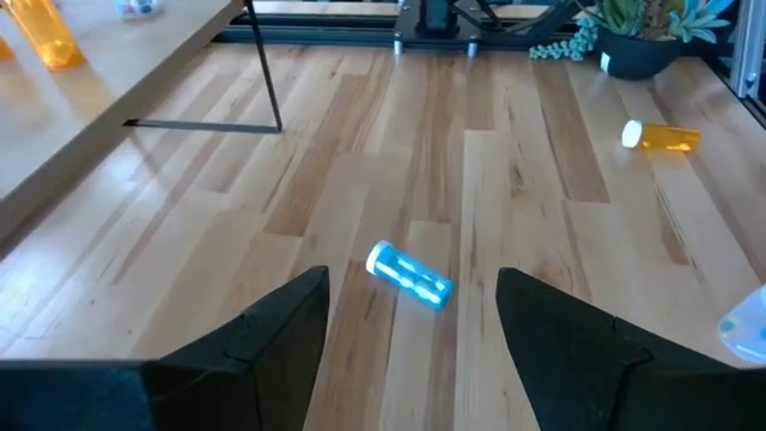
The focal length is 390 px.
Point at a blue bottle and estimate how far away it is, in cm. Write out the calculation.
Position in the image: (408, 274)
Opposite edges: (370, 252), (448, 299)
Apparent size = √((448 − 370)² + (299 − 252)²) = 91 px
Actual size ≈ 6.6 cm
Distance from the camera = focal length × actual size ÷ apparent size = 390 × 6.6 ÷ 91 = 28.3 cm
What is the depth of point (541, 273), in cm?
29.9
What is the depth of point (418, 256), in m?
0.315
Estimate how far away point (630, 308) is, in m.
0.276
